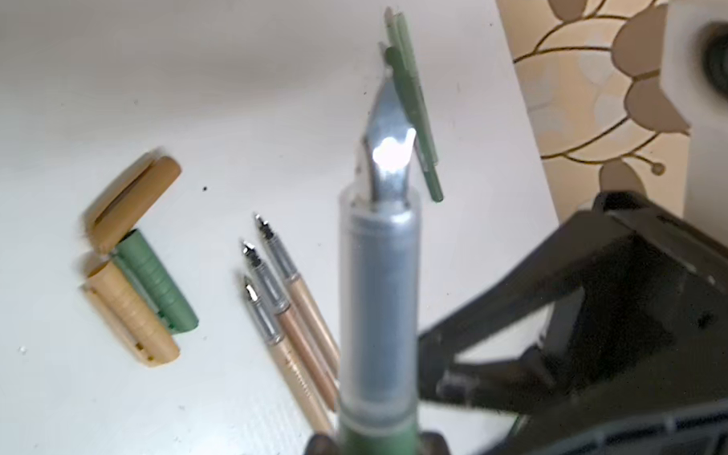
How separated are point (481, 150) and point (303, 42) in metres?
0.266

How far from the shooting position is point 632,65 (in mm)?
673

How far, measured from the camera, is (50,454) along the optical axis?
0.247 m

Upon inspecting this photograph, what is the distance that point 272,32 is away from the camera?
14.55 inches

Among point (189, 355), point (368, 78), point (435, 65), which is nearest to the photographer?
point (189, 355)

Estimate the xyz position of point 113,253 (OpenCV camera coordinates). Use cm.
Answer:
(-12.3, 1.0, 27.2)

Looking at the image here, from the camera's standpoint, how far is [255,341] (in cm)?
33.3

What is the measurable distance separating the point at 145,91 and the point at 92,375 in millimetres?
138

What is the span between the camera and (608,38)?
0.677 m

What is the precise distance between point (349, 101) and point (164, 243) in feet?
0.631

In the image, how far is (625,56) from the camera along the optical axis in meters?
0.674

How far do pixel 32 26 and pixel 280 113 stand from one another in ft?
0.505

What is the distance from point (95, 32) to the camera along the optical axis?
275mm

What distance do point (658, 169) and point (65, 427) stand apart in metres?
0.706

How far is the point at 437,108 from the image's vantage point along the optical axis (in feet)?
1.731

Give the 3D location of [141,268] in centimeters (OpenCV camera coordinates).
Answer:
(-11.1, 1.7, 27.5)

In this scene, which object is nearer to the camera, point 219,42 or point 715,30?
point 715,30

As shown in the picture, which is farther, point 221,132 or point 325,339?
point 325,339

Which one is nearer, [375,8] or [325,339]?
[325,339]

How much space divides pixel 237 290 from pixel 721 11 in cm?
27.6

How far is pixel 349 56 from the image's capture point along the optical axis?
0.433 metres

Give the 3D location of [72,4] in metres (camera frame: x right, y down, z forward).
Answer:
(-0.149, -0.108, 0.267)

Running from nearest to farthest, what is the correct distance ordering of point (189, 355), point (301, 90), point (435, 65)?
point (189, 355)
point (301, 90)
point (435, 65)
